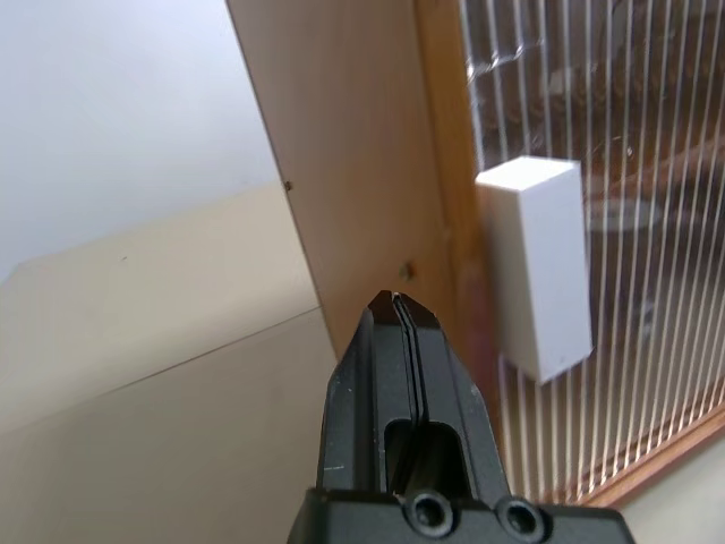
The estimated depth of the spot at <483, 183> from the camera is 98 mm.
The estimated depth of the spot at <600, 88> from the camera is 125 mm.
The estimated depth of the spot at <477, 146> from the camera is 102 mm.
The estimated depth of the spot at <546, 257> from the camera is 98 mm.
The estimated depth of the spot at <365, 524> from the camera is 54 mm.
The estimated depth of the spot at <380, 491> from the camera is 61 mm.
